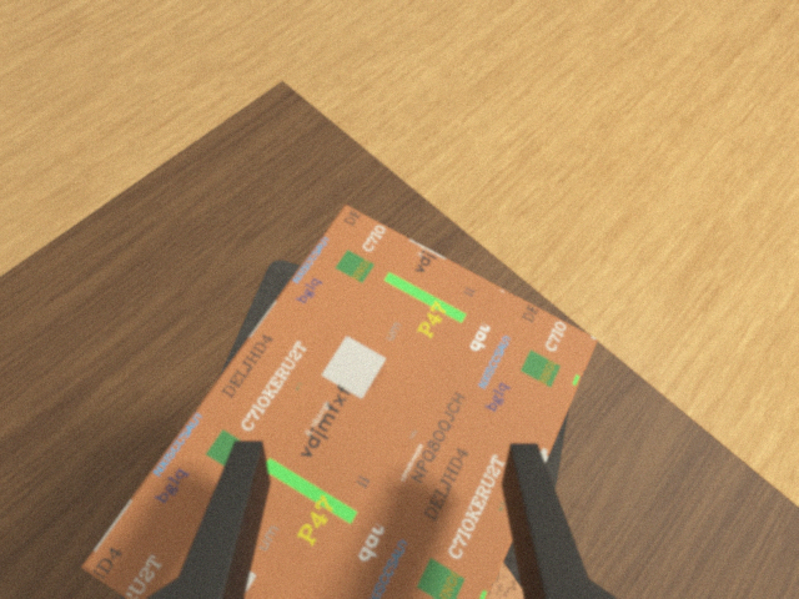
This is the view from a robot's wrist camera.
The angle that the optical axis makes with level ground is 67 degrees.
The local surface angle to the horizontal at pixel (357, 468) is 0 degrees.
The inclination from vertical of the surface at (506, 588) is 90 degrees.
